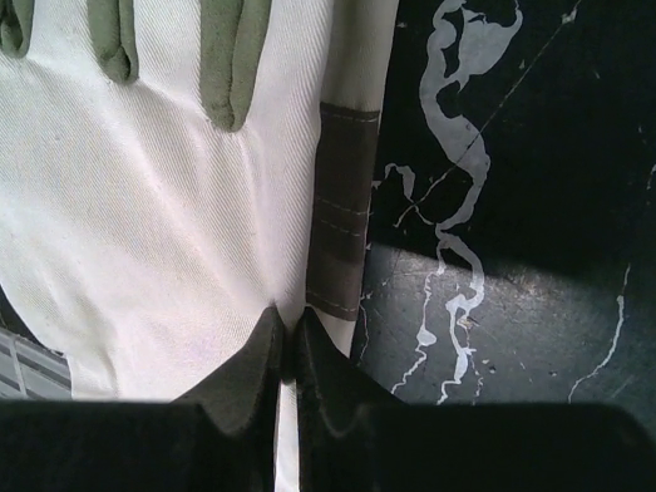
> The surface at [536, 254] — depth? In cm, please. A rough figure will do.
~15 cm
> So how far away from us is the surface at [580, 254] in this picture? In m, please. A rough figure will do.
~0.15 m
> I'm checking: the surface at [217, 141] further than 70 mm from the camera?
yes
